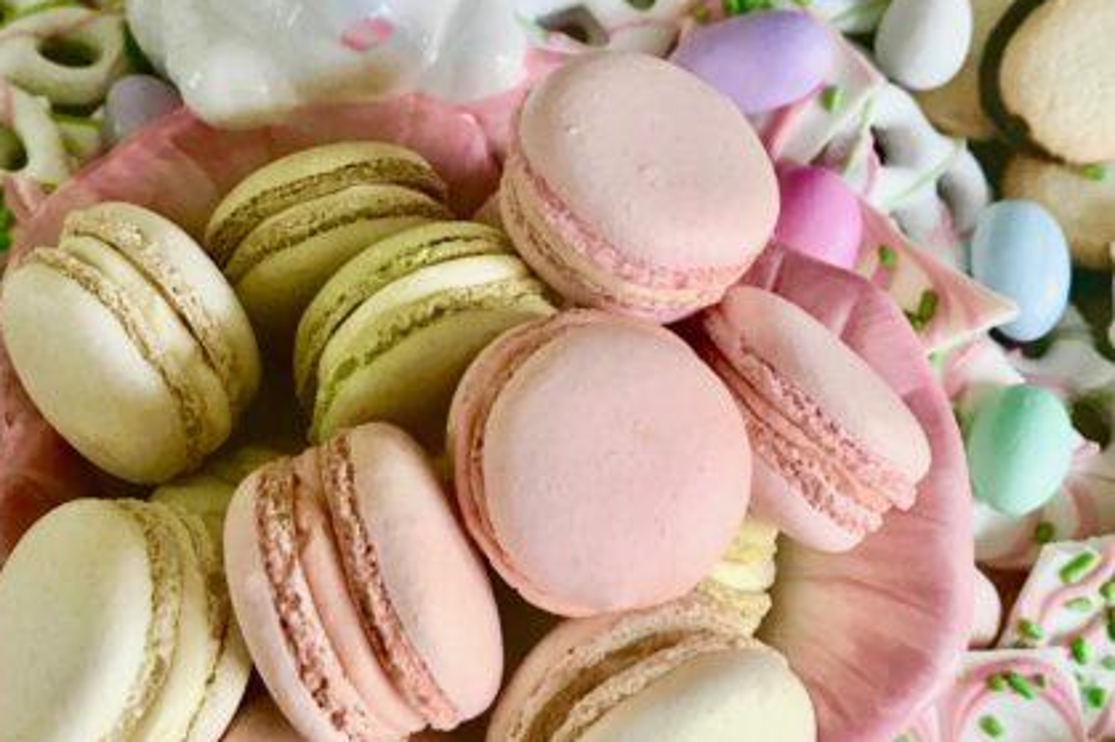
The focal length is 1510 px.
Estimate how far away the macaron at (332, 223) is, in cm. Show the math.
Opposite edges: (235, 294), (417, 153)
Real size: about 4.0 cm
Apparent size = sqrt((417 - 235)^2 + (294 - 153)^2) = 230 px
Depth = focal length * real size / apparent size = 1510 * 4.0 / 230 = 26.3 cm
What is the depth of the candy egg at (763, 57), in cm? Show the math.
Opposite edges: (683, 68), (824, 24)
Real size: about 2.6 cm
Apparent size = sqrt((824 - 683)^2 + (68 - 24)^2) = 148 px
Depth = focal length * real size / apparent size = 1510 * 2.6 / 148 = 26.5 cm
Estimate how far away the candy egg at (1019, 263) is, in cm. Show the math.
Opposite edges: (1021, 200), (1021, 344)
Real size: about 2.5 cm
Apparent size = 344 - 200 = 144 px
Depth = focal length * real size / apparent size = 1510 * 2.5 / 144 = 26.2 cm
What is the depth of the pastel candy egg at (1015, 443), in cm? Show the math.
Opposite edges: (1021, 381), (1021, 519)
Real size: about 2.2 cm
Apparent size = 519 - 381 = 138 px
Depth = focal length * real size / apparent size = 1510 * 2.2 / 138 = 24.1 cm
